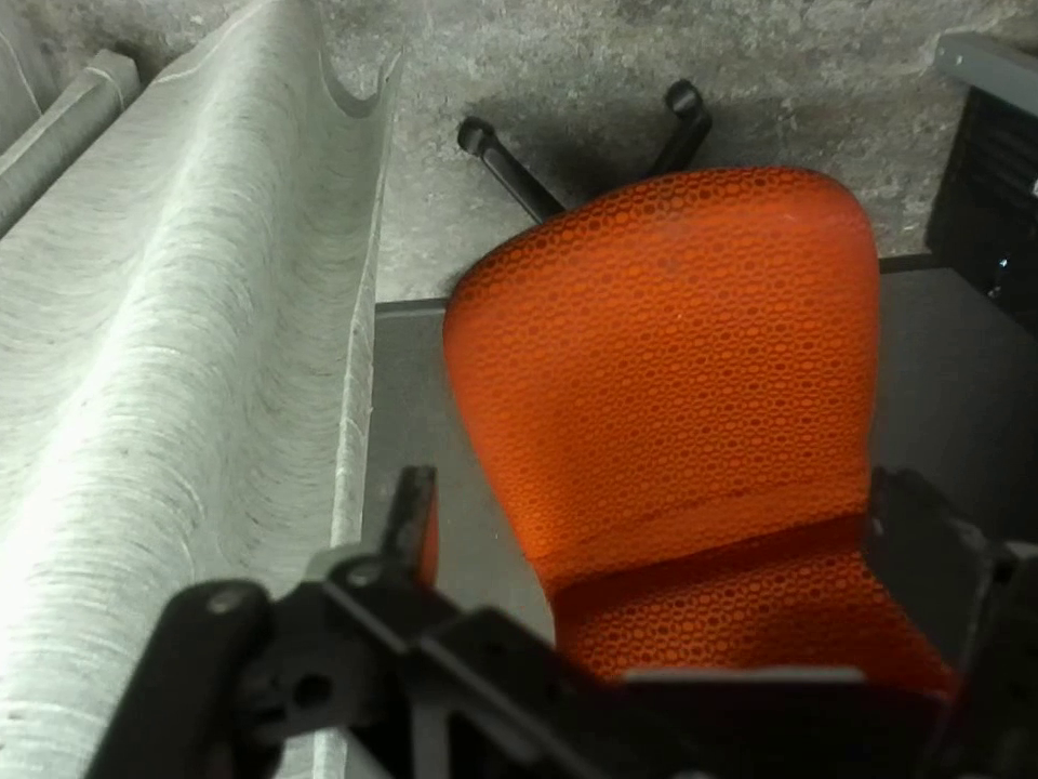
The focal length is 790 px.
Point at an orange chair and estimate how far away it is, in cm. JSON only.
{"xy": [684, 347], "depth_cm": 92.4}
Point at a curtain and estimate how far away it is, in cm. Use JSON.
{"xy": [156, 325], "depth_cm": 44.4}
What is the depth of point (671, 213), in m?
0.85
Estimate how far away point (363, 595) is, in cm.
11.0
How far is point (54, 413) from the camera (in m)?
0.53
